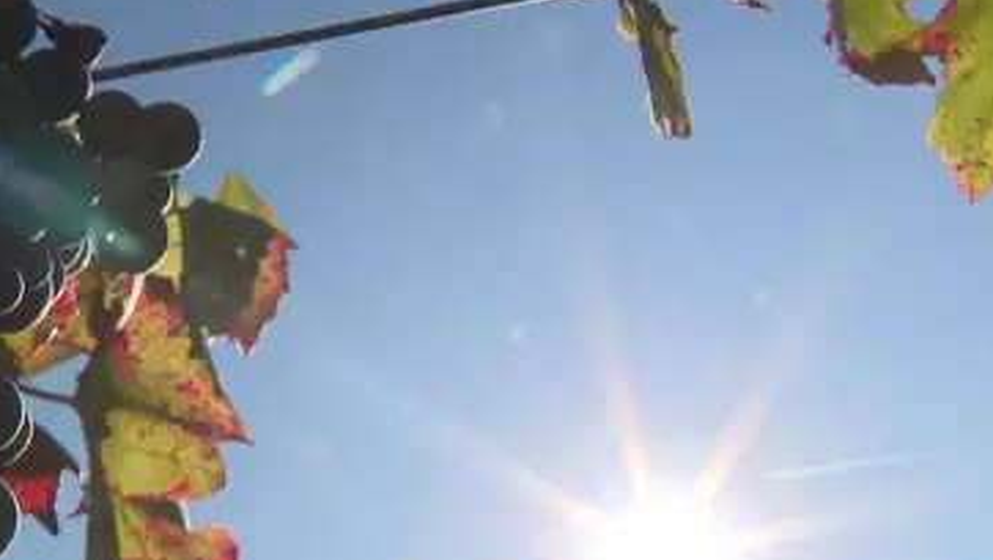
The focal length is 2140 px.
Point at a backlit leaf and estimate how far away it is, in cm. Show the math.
Position in the image: (234, 262)
Edges: (231, 174), (245, 352)
Span in pixels = √((245 − 231)² + (352 − 174)²) = 179 px
Actual span ≈ 3.5 cm
Distance from the camera = focal length × actual span / span in pixels = 2140 × 3.5 / 179 = 41.8 cm
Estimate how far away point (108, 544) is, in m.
0.401
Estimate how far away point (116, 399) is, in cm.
40.1
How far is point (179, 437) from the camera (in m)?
0.405
